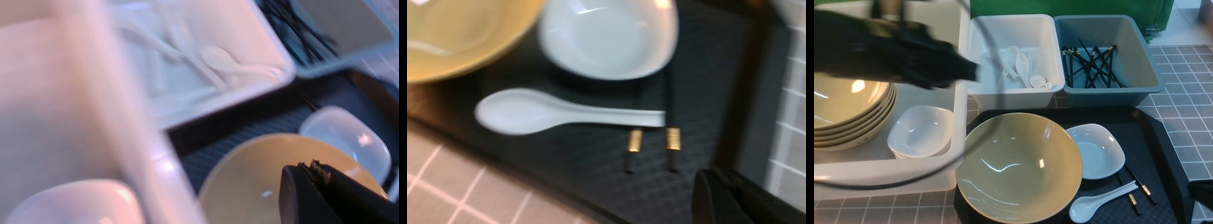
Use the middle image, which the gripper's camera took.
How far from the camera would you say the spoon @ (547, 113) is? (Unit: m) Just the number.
0.27

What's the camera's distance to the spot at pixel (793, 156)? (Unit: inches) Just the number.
10

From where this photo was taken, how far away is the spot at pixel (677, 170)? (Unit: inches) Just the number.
10

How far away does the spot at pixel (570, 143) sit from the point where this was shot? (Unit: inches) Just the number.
10

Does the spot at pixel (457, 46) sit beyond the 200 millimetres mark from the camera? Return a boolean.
true

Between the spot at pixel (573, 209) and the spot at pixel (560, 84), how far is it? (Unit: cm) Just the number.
12

